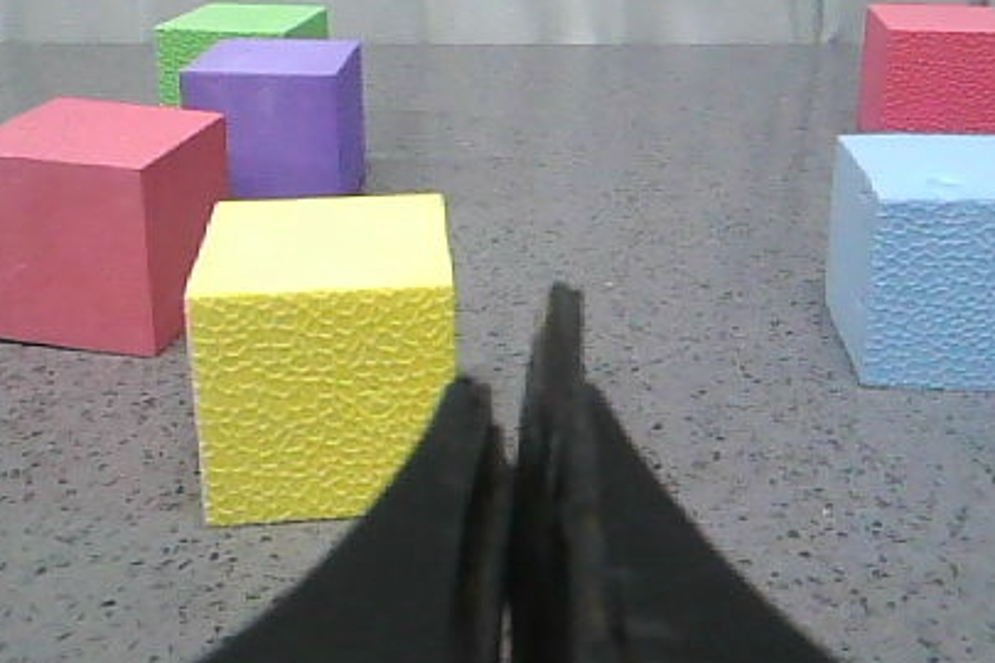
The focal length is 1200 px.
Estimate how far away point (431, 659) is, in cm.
6.5
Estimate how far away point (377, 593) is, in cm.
7.4
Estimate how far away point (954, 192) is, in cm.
33.7
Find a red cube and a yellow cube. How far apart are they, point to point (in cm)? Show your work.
Red cube: at (87, 197), depth ≈ 35.1 cm
Yellow cube: at (318, 298), depth ≈ 26.9 cm
Offset in the image plane ≈ 8.5 cm
Depth offset = 35.1 - 26.9 = 8.2 cm
Distance = √(offset in the image plane² + depth offset²) = √(8.5² + 8.2²) = 11.8 cm
